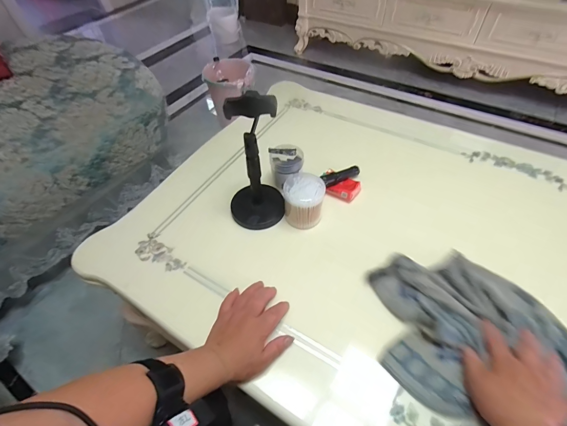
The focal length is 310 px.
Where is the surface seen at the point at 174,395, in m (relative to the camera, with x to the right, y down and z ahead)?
(-0.117, 0.196, 0.330)

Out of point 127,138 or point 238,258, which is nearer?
point 238,258

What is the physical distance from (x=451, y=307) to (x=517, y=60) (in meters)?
1.59

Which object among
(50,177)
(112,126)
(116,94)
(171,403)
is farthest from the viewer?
(116,94)

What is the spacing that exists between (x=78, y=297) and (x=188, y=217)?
695 millimetres

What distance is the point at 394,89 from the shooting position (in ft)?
5.97

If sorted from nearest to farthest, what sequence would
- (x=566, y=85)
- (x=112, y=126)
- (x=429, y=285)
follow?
1. (x=429, y=285)
2. (x=112, y=126)
3. (x=566, y=85)

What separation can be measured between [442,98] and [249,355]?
72.62 inches

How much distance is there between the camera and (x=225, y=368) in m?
0.40

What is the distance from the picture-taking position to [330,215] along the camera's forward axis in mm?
675

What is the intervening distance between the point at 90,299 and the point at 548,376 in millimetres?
1173

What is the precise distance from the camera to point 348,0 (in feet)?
5.93

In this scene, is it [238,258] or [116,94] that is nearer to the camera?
[238,258]

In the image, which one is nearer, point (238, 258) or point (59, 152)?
point (238, 258)

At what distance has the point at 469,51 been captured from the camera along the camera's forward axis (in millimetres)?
1580

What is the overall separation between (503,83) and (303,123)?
54.05 inches

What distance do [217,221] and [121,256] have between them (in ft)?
0.63

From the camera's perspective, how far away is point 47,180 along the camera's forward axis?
38.29 inches

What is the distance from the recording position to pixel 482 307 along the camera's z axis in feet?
1.55

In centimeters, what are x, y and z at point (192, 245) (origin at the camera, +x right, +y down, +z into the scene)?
(-18.1, 6.4, 61.1)

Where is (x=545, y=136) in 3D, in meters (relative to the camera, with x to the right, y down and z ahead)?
(1.284, -0.373, 1.502)

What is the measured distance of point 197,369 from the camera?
38.0 centimetres

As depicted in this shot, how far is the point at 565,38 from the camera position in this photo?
4.327 ft
